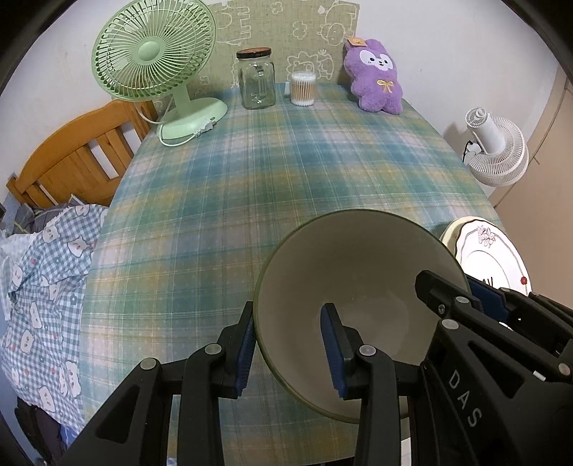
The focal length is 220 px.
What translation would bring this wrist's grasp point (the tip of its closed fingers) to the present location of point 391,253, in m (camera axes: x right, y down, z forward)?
(0.070, -0.032, 0.008)

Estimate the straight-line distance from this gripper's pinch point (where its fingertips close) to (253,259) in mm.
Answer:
116

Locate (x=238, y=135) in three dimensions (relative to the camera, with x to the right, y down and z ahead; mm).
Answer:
(-92, -208, 357)

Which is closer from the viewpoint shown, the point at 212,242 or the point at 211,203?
the point at 212,242

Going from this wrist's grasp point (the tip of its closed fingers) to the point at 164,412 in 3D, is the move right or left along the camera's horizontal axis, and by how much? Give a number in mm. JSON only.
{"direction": "left", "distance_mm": 43}

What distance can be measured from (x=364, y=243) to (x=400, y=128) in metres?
0.404

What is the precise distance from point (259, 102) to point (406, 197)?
354mm

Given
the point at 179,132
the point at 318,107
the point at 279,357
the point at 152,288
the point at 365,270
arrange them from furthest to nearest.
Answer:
1. the point at 318,107
2. the point at 179,132
3. the point at 152,288
4. the point at 365,270
5. the point at 279,357

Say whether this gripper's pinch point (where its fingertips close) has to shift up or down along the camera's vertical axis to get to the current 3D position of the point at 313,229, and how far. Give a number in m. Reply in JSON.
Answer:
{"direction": "up", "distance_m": 0.047}

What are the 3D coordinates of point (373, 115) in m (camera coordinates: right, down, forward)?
(0.190, -0.300, 0.403)

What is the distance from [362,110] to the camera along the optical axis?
415 millimetres

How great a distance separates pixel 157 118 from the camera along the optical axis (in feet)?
1.527

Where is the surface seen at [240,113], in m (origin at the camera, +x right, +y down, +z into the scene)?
(-0.105, -0.294, 0.403)

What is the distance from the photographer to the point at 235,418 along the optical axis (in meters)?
0.157

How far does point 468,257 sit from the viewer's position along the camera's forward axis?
0.198 m

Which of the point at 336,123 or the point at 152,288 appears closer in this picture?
the point at 152,288

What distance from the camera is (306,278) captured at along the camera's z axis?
135mm

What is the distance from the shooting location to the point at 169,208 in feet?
0.905

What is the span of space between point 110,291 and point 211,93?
1.755ft

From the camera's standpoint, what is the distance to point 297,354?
116 millimetres

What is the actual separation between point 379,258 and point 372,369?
3.65 inches

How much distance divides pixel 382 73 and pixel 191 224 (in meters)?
0.505

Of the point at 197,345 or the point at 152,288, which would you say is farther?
the point at 152,288

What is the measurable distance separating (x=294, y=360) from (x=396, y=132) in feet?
1.496

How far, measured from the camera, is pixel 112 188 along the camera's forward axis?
0.615 metres

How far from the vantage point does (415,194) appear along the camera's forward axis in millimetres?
284

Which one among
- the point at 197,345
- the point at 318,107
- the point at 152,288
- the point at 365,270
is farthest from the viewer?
the point at 318,107
